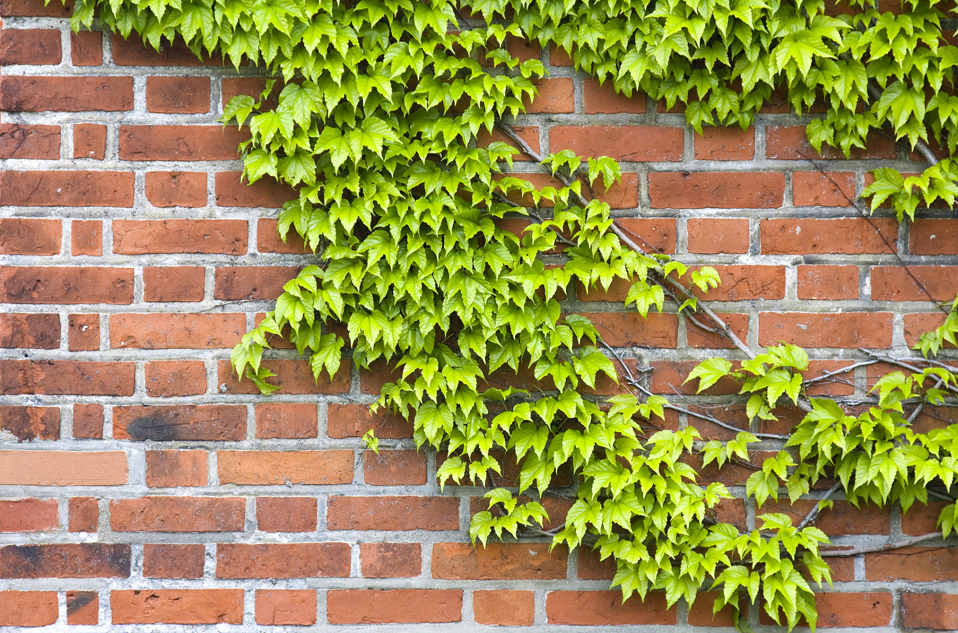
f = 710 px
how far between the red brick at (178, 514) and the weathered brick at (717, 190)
I get 1027 millimetres.

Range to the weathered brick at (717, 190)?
1157 millimetres from the camera.

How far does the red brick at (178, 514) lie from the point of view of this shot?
1150 millimetres from the camera.

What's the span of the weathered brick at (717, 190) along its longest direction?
Probably 221 millimetres.

